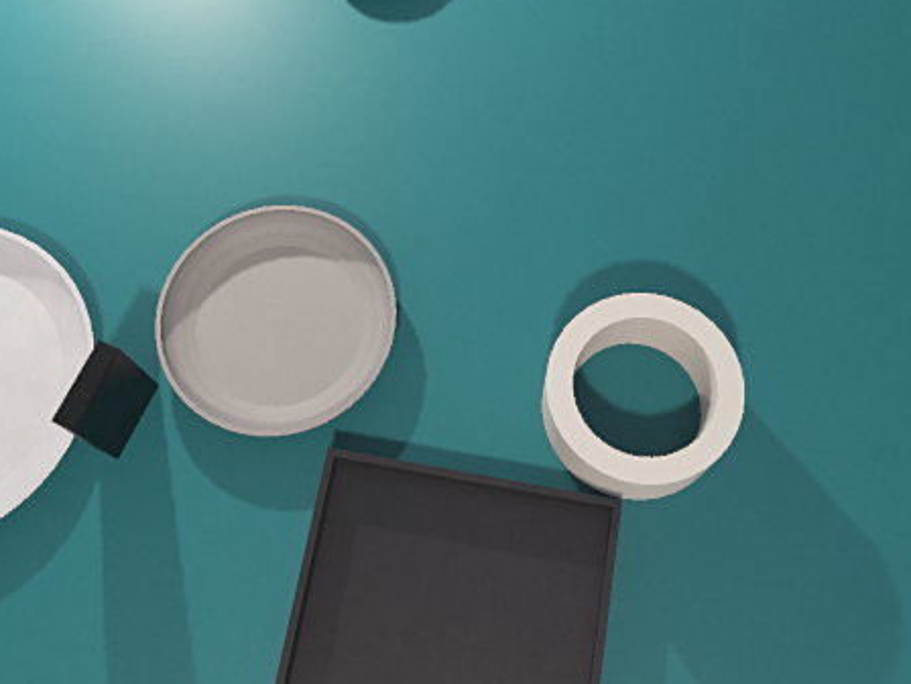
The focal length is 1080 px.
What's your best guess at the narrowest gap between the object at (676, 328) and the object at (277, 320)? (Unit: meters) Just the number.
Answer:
0.089
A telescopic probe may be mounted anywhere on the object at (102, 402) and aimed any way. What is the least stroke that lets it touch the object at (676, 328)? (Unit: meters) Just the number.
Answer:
0.223
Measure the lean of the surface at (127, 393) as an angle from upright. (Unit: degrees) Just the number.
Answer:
0
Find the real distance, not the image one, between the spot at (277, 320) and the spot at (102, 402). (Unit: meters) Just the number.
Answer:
0.116
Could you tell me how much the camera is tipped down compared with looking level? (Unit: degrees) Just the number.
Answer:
73
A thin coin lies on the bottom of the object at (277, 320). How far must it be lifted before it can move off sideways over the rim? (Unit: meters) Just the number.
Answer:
0.015
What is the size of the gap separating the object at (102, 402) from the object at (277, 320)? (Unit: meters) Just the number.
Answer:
0.008
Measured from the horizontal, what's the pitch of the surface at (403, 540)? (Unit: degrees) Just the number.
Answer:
0
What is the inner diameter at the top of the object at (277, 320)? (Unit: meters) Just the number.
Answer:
0.135
